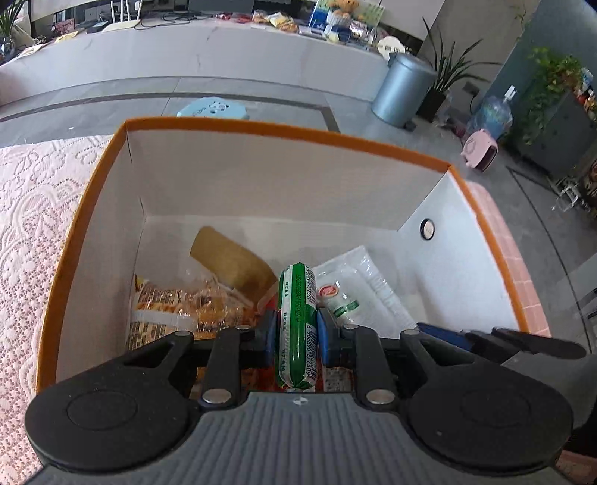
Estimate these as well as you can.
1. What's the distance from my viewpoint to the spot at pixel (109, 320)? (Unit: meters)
0.149
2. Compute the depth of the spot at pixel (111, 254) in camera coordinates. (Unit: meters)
0.159
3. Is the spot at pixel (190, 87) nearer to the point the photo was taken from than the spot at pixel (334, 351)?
nope
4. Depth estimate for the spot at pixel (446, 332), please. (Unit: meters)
0.168
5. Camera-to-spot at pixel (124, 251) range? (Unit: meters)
0.187
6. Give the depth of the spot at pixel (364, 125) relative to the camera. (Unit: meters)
1.266
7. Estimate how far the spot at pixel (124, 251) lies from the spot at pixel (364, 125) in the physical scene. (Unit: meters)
1.325
